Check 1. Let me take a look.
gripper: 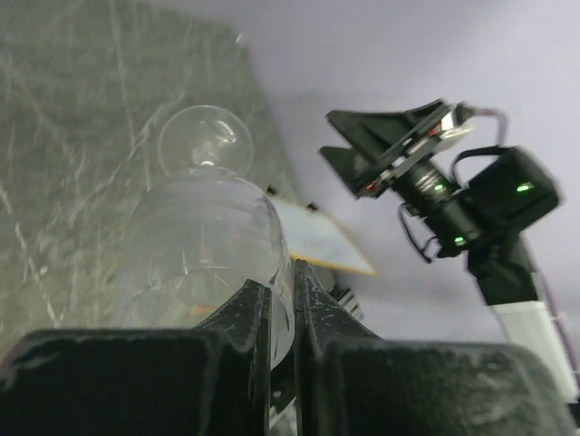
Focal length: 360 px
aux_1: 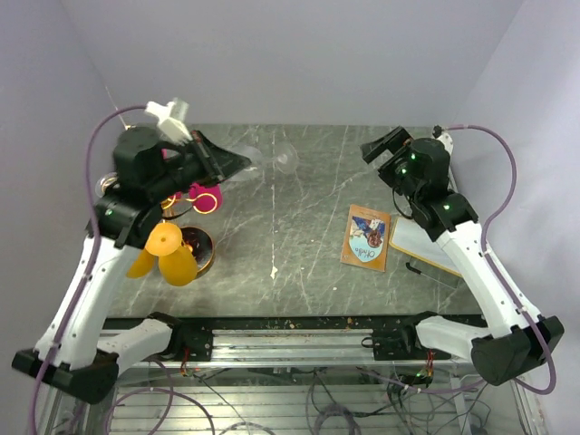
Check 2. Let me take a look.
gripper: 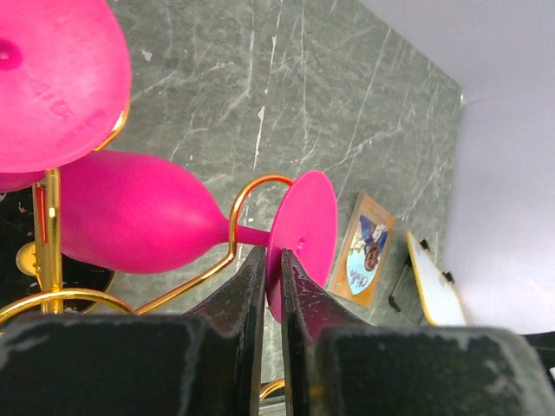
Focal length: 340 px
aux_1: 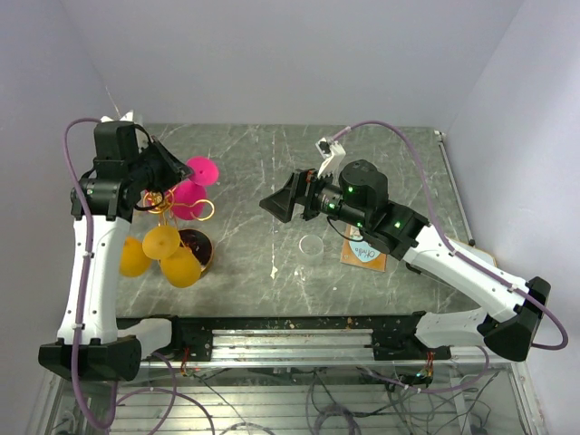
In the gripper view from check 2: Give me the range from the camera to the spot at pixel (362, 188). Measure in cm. 66.5 cm
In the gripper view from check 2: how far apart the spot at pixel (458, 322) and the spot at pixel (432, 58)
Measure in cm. 60.7 cm
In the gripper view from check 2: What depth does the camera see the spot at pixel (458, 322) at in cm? 74.1 cm
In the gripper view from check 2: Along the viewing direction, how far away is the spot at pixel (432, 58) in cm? 78.7 cm
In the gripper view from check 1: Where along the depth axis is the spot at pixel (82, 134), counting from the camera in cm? 52.0 cm
